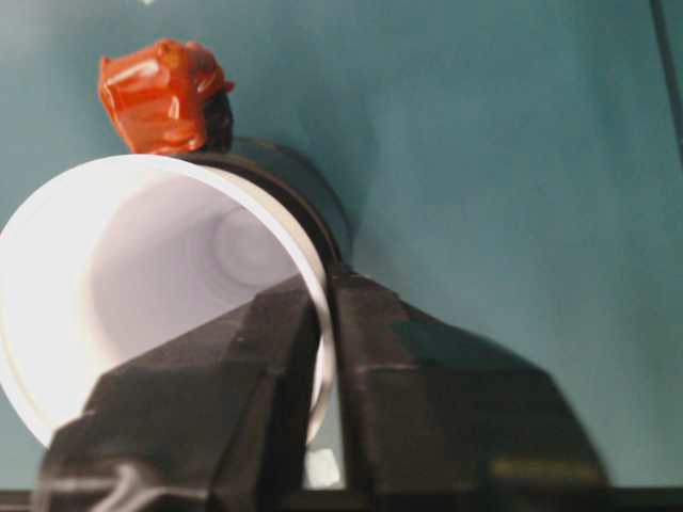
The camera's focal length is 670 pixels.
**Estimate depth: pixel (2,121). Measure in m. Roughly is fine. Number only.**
0.22

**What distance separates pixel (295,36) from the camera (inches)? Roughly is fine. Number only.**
8

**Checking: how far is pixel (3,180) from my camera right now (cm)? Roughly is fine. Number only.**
22

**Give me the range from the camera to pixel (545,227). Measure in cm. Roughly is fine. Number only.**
22

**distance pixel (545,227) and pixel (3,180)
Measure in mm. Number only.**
183

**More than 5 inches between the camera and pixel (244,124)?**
Yes.

